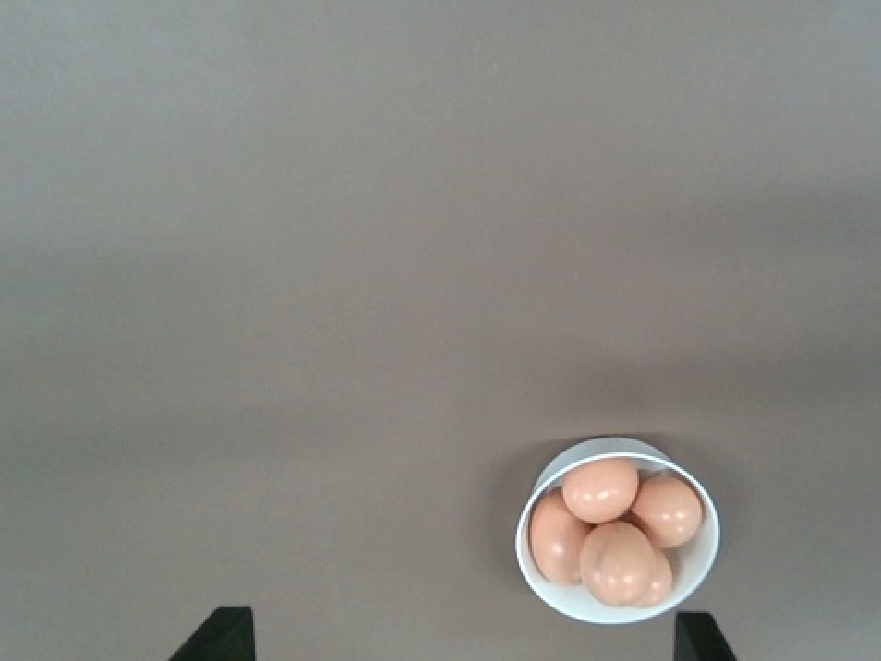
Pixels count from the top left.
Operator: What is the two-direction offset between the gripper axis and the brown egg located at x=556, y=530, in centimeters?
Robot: right 3.6 centimetres; down 6.4 centimetres
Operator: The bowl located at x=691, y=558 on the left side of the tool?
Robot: no
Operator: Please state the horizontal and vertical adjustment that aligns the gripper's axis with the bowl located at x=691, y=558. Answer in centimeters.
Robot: right 11.6 centimetres; down 8.3 centimetres
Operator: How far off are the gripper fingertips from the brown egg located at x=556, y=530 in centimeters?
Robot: roughly 25.5 centimetres
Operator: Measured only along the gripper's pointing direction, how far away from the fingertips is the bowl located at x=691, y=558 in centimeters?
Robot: roughly 24.9 centimetres
